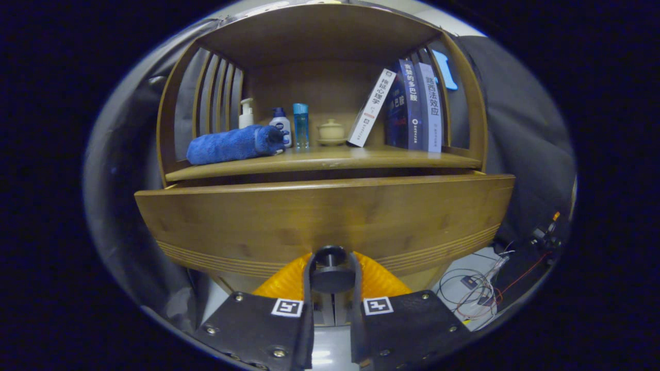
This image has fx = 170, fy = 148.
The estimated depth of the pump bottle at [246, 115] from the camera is 37.6cm.
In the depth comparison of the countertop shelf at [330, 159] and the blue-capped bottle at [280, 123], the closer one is the countertop shelf.
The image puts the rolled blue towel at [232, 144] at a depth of 22.0cm.
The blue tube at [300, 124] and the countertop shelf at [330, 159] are 28.7cm apart.
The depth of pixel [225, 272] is 15.4cm.
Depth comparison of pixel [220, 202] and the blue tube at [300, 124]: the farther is the blue tube at [300, 124].
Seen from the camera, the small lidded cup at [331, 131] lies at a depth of 40.0cm.
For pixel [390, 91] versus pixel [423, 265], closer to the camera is pixel [423, 265].
